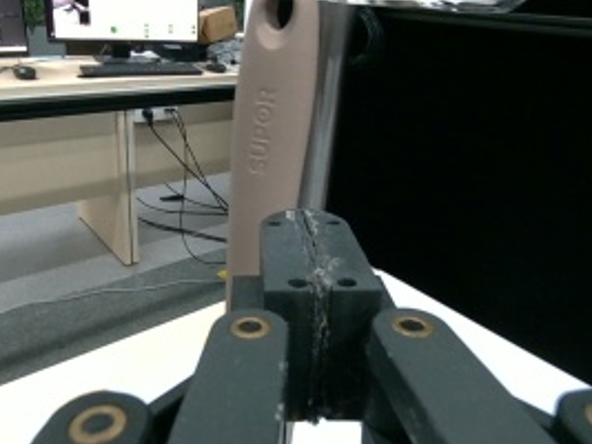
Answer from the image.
Input: From where this photo was taken, how far away is the spot at pixel (85, 25)?
A) 4.0 m
B) 1.8 m
Output: B
Input: Identify the one closer to the camera: the spot at pixel (446, 269) or the spot at pixel (247, 374).
A) the spot at pixel (446, 269)
B) the spot at pixel (247, 374)
Output: B
Input: Is distance camera to the spot at pixel (539, 220) smaller than 2 m?
A) No
B) Yes
Output: B
